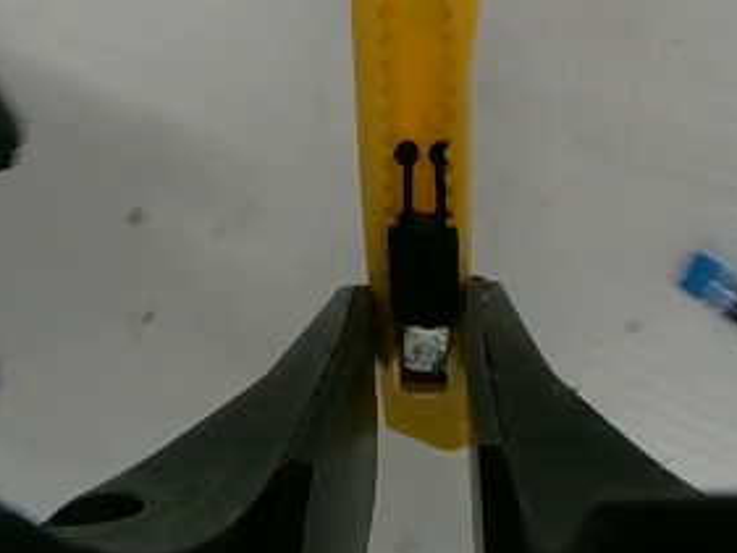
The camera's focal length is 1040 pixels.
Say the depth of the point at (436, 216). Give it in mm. 137
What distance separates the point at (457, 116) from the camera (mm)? 132
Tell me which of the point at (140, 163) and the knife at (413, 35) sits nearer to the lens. knife at (413, 35)
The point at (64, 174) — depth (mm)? 278
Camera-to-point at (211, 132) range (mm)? 259
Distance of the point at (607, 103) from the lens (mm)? 222
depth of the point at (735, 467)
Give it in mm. 230
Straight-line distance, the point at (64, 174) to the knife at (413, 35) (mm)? 173
